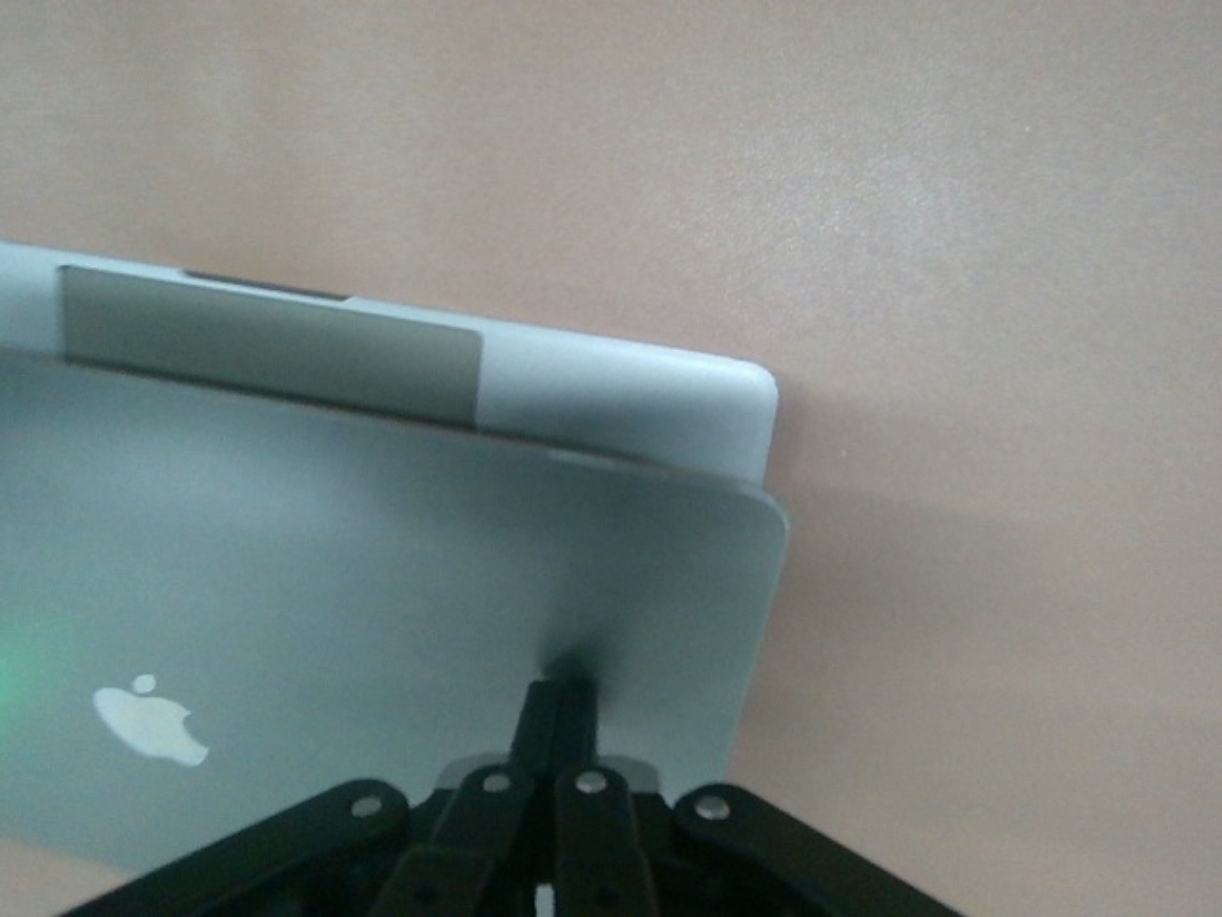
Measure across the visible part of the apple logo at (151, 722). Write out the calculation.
Real span ≈ 3.4 cm
Endpoints: (112, 688), (198, 764)
Span in pixels = √((198 - 112)² + (764 - 688)²) = 115 px
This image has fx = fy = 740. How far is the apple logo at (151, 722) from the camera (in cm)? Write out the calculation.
Depth = focal length × real span / span in pixels = 740 × 3.4 / 115 = 21.9 cm
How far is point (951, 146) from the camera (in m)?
0.191
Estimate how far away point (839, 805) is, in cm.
23.0
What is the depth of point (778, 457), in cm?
21.2
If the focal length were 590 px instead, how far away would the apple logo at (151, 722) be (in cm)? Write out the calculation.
Depth = focal length × real span / span in pixels = 590 × 3.4 / 115 = 17.4 cm
